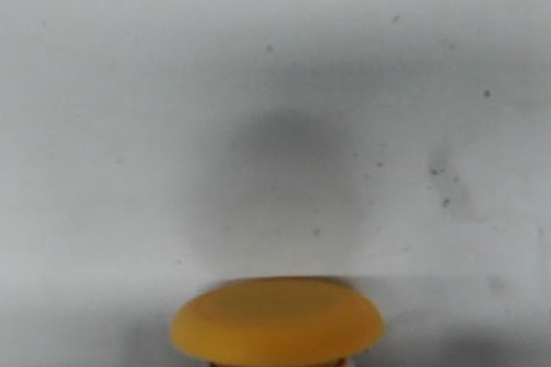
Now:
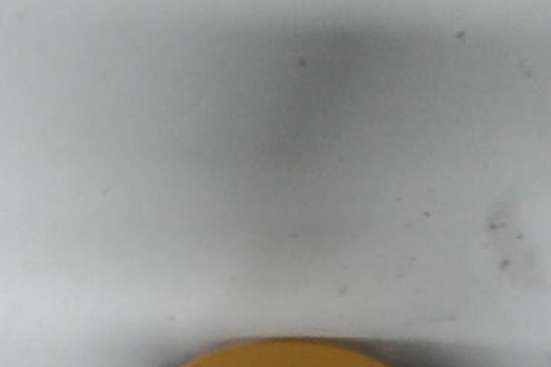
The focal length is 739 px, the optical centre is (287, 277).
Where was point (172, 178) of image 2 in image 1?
[172, 148]
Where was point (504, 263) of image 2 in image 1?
[446, 201]
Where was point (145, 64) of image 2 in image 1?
[145, 57]
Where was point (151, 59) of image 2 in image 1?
[150, 53]
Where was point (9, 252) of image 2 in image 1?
[44, 217]
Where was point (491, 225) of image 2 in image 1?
[432, 171]
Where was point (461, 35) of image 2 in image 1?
[396, 19]
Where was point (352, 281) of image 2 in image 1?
[323, 224]
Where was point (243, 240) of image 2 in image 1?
[232, 196]
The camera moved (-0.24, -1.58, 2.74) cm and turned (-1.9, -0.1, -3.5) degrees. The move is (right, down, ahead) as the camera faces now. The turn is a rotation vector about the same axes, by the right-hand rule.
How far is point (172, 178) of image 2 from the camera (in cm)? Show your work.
In image 1: (172, 148)
Lens distortion: small
Without the rotation = (172, 148) rotated by (1.9, 0.1, 3.5) degrees = (181, 116)
Parallax in y = 116 - 178 = -62 px
Pixels from centre = 116 - 277 = -161 px
Depth = (focal length × move down - pixels from centre × move ahead) / parallax = (739 × (-1.58) - (-161) × 2.74) / (-62) = (-1167.62 - (-441.14)) / (-62) = -726.48 / (-62) = 11.7 cm
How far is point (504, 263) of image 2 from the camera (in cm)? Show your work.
In image 1: (446, 201)
Lens distortion: small
Without the rotation = (446, 201) rotated by (1.9, 0.1, 3.5) degrees = (453, 186)
Parallax in y = 186 - 263 = -77 px
Pixels from centre = 186 - 277 = -91 px
Depth = (focal length × move down - pixels from centre × move ahead) / parallax = (739 × (-1.58) - (-91) × 2.74) / (-77) = (-1167.62 - (-249.34)) / (-77) = -918.28 / (-77) = 11.9 cm
